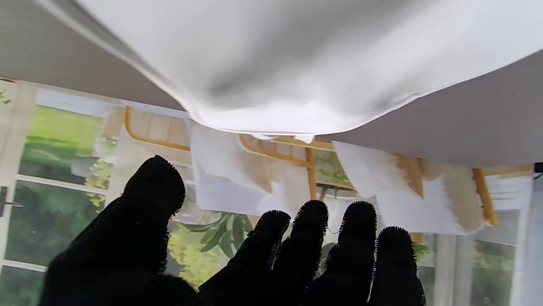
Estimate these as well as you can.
- Which is closer to the camera if you compare point column 38, row 49 and point column 267, row 146? Use a full sentence.
- Between point column 38, row 49 and point column 267, row 146, the one more in the foreground is point column 38, row 49.
- Camera-to-point column 28, row 162 range? Tell me briefly.
- Point column 28, row 162 appears at a camera distance of 54.7cm.
- What distance is point column 85, row 144 from the camera at? Use a full sentence.
- The distance between the camera and point column 85, row 144 comes out to 56.8cm.
- Check: point column 49, row 146 nearer than 30cm to camera?
- No
